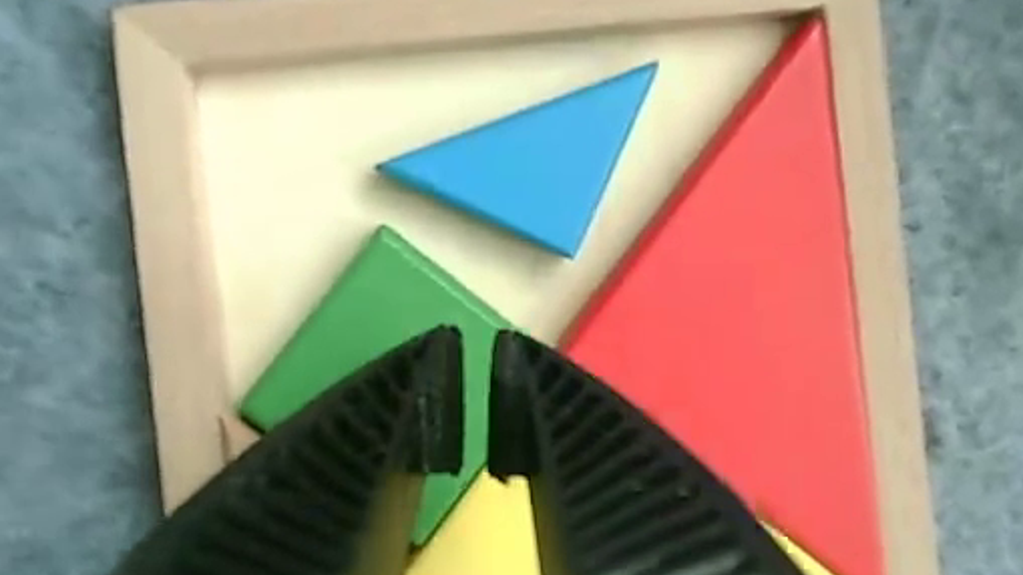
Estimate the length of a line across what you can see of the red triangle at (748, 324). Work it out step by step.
Real span ≈ 4.7 cm
Edges: (567, 344), (854, 313)
Span in pixels = √((854 − 567)² + (344 − 313)²) = 289 px
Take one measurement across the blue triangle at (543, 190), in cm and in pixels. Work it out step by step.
Real span ≈ 2.5 cm
Edges: (515, 111), (567, 257)
Span in pixels = √((567 − 515)² + (257 − 111)²) = 155 px
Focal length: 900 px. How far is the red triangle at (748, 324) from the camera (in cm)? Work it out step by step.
Depth = focal length × real span ÷ span in pixels = 900 × 4.7 ÷ 289 = 14.6 cm
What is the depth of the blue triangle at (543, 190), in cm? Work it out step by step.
Depth = focal length × real span ÷ span in pixels = 900 × 2.5 ÷ 155 = 14.5 cm
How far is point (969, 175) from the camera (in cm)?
16.0
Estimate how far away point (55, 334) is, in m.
0.14
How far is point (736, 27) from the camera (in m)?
0.15
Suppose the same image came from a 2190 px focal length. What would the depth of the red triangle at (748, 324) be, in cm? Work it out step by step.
Depth = focal length × real span ÷ span in pixels = 2190 × 4.7 ÷ 289 = 35.6 cm
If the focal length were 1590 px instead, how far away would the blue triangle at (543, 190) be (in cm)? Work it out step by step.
Depth = focal length × real span ÷ span in pixels = 1590 × 2.5 ÷ 155 = 25.6 cm
